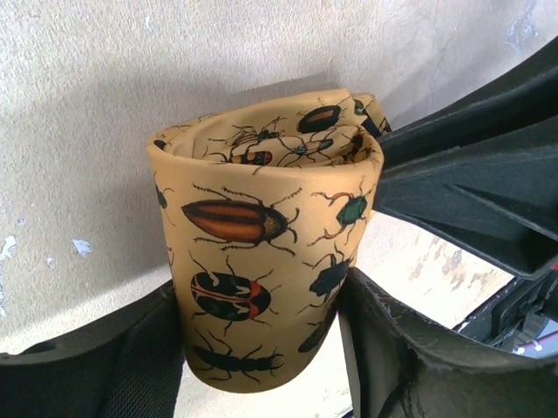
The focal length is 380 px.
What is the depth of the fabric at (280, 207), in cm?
14.0
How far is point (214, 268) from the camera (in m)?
0.10
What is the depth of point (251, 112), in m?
0.14
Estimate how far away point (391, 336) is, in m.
0.09
